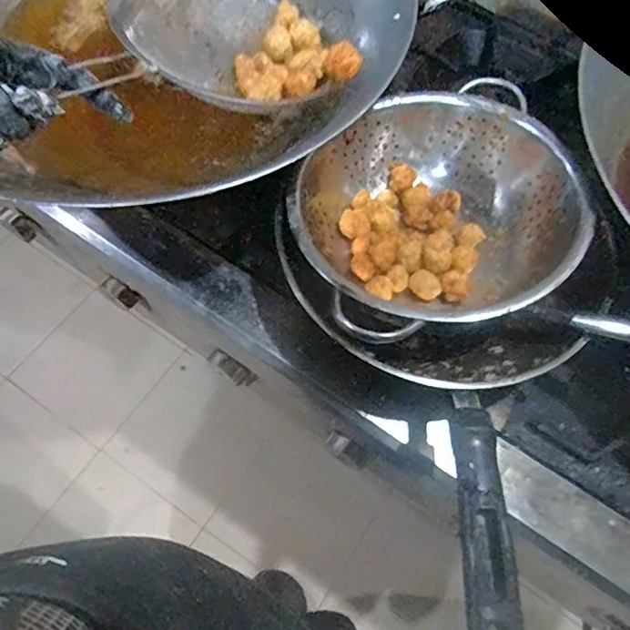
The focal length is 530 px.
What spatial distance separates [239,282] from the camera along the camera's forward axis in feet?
1.832

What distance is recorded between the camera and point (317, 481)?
3.926 ft

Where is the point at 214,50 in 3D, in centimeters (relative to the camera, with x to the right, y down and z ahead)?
(-10.7, -28.1, 56.1)

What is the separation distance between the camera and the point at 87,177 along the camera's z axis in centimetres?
56.9

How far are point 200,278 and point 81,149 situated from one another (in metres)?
0.187

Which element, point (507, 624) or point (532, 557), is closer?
point (507, 624)

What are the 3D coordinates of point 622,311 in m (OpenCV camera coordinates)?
(0.274, -0.003, 0.469)

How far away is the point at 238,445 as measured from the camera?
47.99 inches

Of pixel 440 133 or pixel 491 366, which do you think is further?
pixel 440 133

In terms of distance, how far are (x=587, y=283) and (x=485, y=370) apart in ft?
0.418

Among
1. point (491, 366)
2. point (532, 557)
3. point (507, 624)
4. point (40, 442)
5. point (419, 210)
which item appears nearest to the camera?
point (507, 624)

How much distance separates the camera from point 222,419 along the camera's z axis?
1.231 m

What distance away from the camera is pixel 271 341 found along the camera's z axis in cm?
53.5

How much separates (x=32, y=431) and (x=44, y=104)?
1.119 metres

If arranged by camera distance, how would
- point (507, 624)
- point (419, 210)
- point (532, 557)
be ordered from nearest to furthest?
1. point (507, 624)
2. point (419, 210)
3. point (532, 557)

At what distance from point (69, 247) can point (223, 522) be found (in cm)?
71.4

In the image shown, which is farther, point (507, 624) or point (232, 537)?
point (232, 537)

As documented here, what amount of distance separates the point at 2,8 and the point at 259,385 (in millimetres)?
842

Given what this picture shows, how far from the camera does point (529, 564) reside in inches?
44.11

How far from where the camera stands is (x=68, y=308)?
137.5 cm

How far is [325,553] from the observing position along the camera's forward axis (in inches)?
45.74

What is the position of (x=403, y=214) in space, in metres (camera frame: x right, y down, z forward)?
(0.096, -0.109, 0.572)

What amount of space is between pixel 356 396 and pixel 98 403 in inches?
38.14
